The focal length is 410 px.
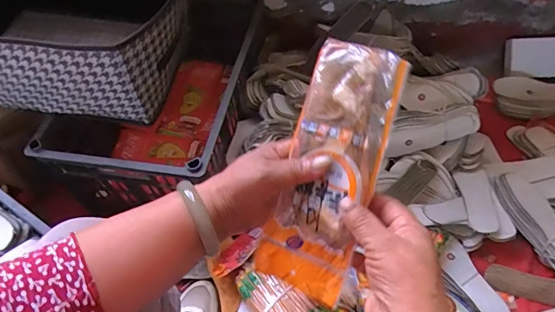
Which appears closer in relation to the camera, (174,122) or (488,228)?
(488,228)

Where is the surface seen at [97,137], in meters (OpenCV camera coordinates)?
(-0.399, -0.040, 0.913)

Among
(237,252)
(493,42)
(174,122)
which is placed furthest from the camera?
(493,42)

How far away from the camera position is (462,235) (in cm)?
83.5

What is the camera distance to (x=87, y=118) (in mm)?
803

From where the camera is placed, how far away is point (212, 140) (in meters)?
0.719

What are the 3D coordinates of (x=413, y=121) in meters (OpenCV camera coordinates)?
(0.287, -0.072, 0.859)

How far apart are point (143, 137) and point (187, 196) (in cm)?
64.7

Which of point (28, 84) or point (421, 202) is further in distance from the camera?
point (421, 202)

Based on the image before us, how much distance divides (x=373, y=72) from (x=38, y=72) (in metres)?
0.589

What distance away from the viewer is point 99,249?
34.7 cm

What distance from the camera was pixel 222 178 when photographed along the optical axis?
1.211 feet

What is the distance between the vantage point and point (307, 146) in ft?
1.175

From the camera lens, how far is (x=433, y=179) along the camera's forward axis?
0.856m

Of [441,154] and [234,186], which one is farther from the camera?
[441,154]

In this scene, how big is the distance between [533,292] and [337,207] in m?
0.645

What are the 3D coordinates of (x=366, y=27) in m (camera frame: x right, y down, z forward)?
(0.226, -0.324, 1.031)

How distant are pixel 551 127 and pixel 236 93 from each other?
0.789 metres

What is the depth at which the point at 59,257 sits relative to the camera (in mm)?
328

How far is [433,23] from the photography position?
1.048m

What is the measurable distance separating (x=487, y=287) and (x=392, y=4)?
0.672m

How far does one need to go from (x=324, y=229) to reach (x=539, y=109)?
3.054 ft

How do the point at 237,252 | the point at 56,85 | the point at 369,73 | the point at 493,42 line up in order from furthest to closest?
the point at 493,42, the point at 237,252, the point at 56,85, the point at 369,73
